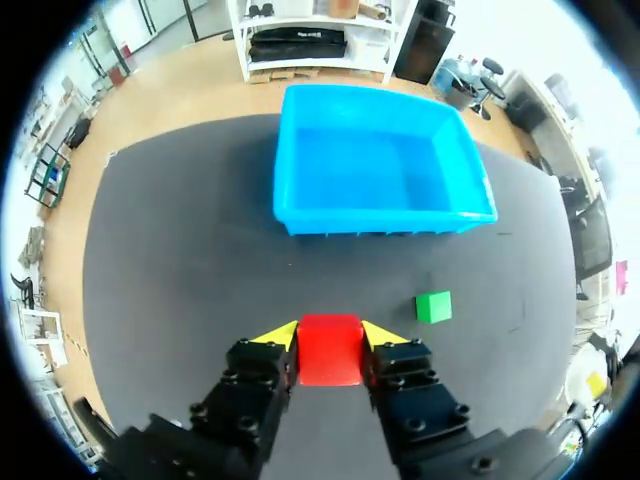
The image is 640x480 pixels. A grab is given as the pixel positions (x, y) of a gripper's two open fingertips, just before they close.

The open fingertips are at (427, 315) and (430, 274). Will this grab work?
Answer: No

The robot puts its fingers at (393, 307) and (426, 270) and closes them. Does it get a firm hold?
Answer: No

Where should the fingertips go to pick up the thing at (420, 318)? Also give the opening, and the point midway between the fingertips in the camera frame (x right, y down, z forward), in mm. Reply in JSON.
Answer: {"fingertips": [[407, 325], [449, 289]], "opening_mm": 70, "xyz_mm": [114, 70, 212]}

